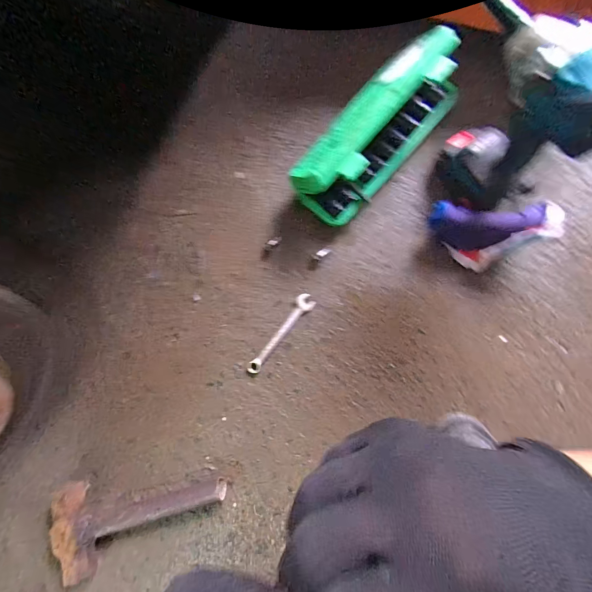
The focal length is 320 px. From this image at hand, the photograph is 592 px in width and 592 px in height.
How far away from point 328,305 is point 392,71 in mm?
349

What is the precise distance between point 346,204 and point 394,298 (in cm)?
16.3

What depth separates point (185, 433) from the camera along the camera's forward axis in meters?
0.52

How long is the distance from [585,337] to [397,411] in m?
0.29

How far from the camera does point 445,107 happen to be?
0.49 metres

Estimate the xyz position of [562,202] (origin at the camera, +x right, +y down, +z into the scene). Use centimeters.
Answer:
(40.4, -14.1, 49.0)

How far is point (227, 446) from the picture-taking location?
0.50 meters

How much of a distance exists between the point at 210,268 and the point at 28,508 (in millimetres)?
488

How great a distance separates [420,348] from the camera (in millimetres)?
490

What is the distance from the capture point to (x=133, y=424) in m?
0.53

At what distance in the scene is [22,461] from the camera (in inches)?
21.04

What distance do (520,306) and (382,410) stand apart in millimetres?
257

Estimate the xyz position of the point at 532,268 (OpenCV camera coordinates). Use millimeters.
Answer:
(352, -41, 482)

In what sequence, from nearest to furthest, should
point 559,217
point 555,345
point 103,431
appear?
point 559,217, point 555,345, point 103,431

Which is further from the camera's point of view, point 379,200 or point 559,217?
point 379,200

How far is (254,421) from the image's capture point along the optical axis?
50.3 centimetres

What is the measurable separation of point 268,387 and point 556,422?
413mm

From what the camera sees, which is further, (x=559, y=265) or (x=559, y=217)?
(x=559, y=265)

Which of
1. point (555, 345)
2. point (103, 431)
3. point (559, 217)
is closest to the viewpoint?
point (559, 217)

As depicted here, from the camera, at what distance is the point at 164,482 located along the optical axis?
510 mm

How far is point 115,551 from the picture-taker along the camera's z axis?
0.51 metres

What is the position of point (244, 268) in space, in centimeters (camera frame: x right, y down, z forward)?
(-8.5, -4.4, 53.3)
